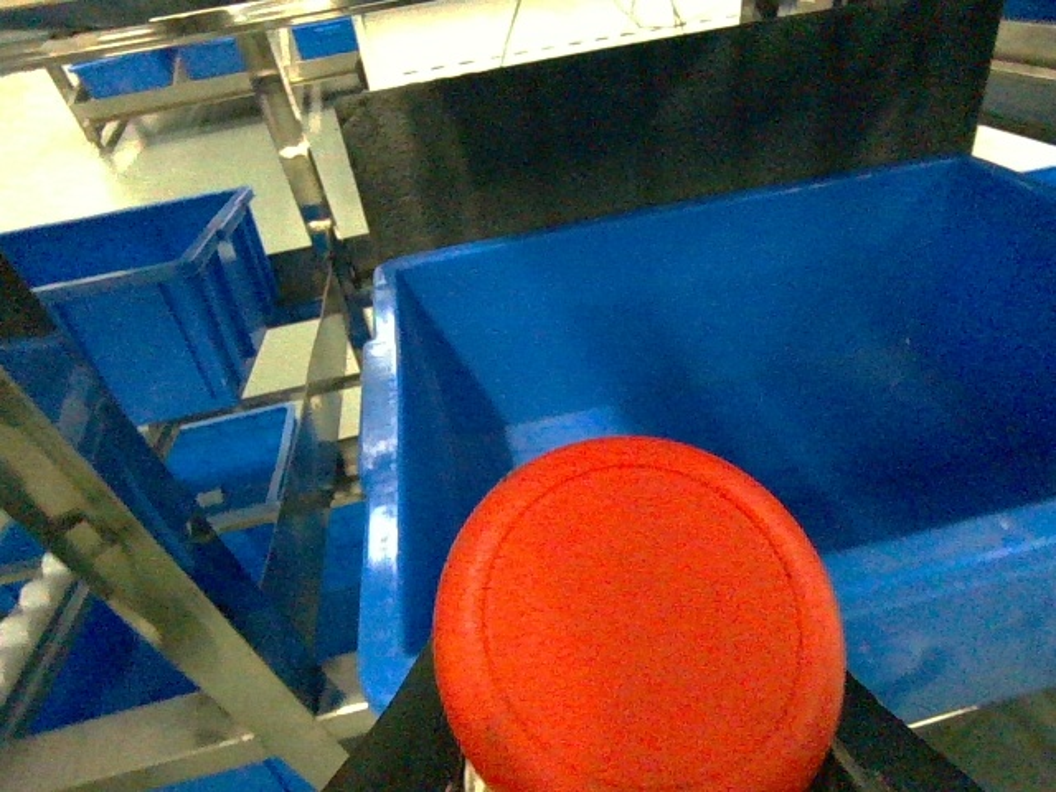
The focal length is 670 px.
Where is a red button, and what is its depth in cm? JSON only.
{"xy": [641, 606], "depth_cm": 6.5}
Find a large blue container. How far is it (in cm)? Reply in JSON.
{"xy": [383, 497], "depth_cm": 29.1}
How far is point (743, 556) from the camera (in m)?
0.063
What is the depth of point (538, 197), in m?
0.486
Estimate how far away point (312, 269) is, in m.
0.962
